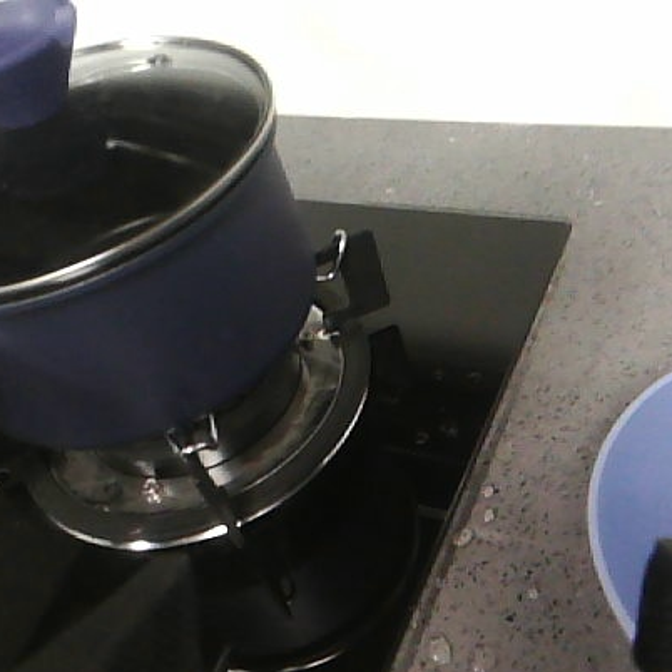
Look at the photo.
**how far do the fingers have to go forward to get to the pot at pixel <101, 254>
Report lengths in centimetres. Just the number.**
15.7

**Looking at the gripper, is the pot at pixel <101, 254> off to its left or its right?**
left

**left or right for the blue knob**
left

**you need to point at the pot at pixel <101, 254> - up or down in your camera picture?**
up

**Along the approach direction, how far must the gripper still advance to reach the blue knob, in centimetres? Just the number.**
20.4

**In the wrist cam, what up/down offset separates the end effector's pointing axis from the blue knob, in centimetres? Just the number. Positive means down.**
-7.6

